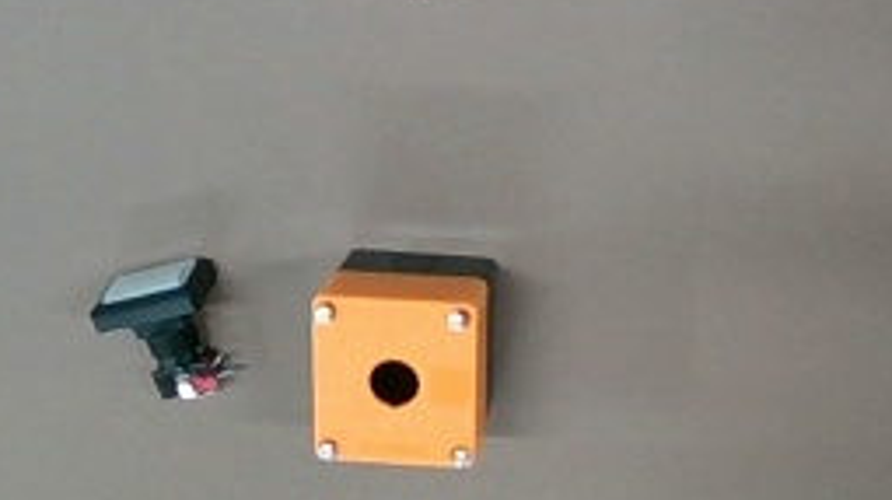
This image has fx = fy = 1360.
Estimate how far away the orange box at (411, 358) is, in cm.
58.3
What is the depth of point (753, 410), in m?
0.653
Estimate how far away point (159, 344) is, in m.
0.626
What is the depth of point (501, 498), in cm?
66.7
